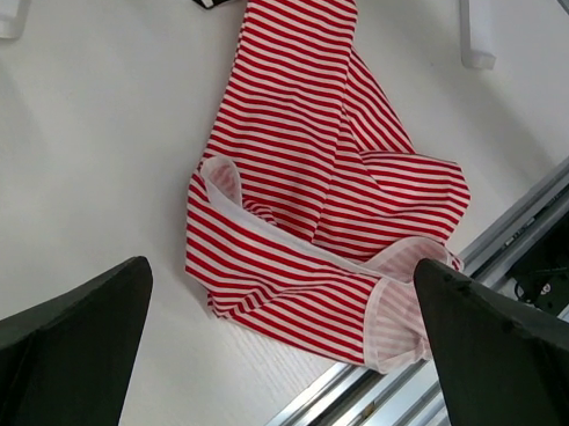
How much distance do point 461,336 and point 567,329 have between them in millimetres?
28

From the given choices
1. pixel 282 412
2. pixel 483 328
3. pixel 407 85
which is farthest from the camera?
pixel 407 85

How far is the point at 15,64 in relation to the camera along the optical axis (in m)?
0.415

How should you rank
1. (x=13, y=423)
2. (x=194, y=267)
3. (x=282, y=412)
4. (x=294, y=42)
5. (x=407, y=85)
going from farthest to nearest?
1. (x=407, y=85)
2. (x=294, y=42)
3. (x=282, y=412)
4. (x=194, y=267)
5. (x=13, y=423)

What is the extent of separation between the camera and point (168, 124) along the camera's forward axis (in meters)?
0.436

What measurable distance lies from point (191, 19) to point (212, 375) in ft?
1.156

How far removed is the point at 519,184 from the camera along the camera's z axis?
51.9 cm

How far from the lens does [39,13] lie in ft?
1.415

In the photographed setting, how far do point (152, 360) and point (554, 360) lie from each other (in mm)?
363

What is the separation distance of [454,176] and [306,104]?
0.552 ft

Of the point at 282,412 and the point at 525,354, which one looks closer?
the point at 525,354

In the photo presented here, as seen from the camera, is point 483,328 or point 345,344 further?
point 345,344

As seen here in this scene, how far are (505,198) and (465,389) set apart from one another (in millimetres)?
453

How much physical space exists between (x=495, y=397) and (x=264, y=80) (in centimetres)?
38.7

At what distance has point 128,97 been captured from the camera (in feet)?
1.420

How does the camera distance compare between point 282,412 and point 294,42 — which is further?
point 294,42

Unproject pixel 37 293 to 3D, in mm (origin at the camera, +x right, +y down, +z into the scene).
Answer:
(-205, 67, 376)

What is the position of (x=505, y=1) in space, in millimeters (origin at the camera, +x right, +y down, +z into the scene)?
(290, -277, 580)

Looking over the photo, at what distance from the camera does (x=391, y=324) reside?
442 millimetres

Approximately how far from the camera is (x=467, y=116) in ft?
1.715

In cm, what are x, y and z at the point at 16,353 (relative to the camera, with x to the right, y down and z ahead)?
(-4.6, 2.4, 7.7)

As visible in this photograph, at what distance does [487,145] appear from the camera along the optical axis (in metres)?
0.521

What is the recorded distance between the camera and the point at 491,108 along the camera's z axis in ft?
1.756
